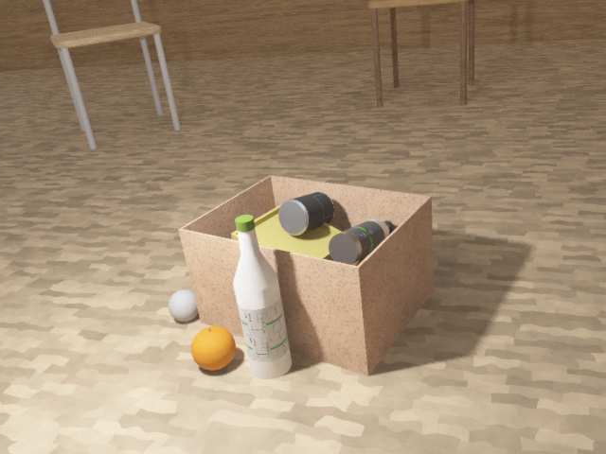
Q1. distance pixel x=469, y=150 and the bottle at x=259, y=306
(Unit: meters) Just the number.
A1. 1.26

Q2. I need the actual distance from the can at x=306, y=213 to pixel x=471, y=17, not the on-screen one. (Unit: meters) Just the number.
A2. 1.99

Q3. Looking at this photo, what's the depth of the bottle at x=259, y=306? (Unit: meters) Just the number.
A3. 0.95

